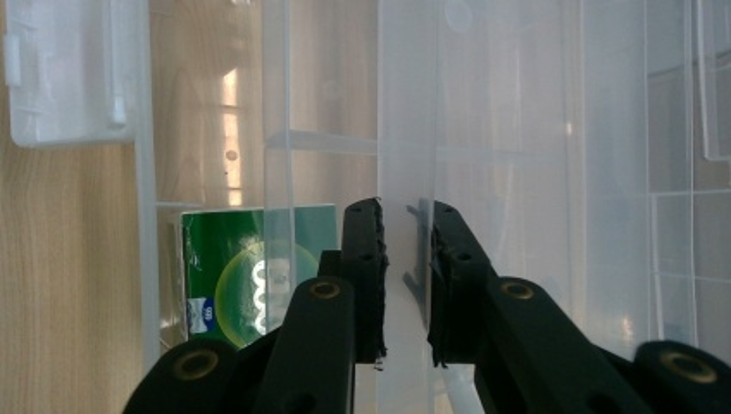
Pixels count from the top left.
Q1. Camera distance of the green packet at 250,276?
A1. 171 millimetres.

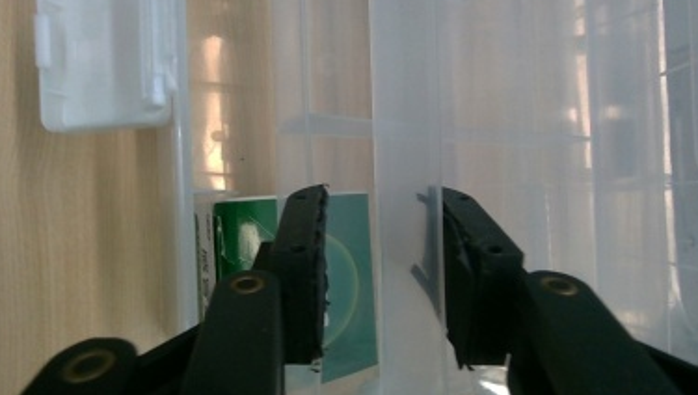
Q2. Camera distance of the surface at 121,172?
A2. 210 millimetres.

